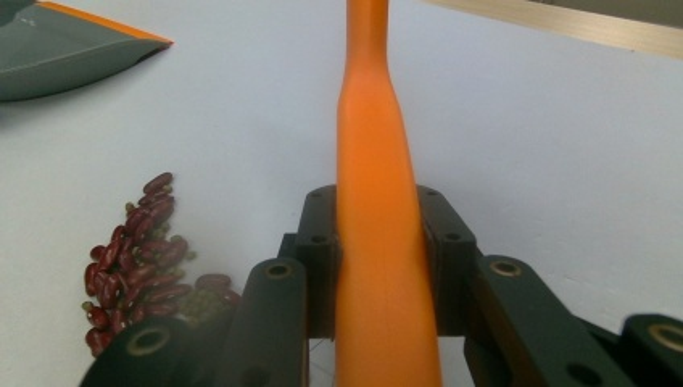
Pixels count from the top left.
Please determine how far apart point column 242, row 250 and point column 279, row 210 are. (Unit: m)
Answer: 0.029m
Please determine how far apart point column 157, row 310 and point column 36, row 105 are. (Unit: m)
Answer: 0.213m
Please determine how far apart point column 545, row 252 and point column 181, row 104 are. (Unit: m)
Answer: 0.244m
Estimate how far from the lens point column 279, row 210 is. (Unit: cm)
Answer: 18.6cm
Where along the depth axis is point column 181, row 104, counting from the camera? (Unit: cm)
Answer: 24.8cm
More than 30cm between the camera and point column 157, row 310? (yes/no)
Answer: no
